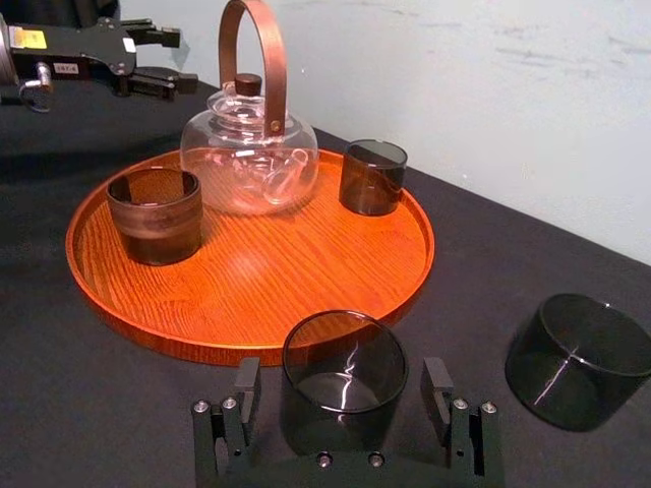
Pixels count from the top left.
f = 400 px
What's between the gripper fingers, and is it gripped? A dark glass cup, apparently not gripped yet
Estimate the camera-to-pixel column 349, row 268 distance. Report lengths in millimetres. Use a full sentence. Pixel column 349, row 268 is at a depth of 349 mm.
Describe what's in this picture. A gripper is open around a dark glass cup on a black surface, with another dark cup to the right, a round orange-brown tray holding a clear glass teapot and two more cups, and a second robot gripper at the upper left.
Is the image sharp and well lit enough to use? Yes, it's reasonably sharp and lit well enough, though the dark areas hold little detail and there are some reflections on the glass.
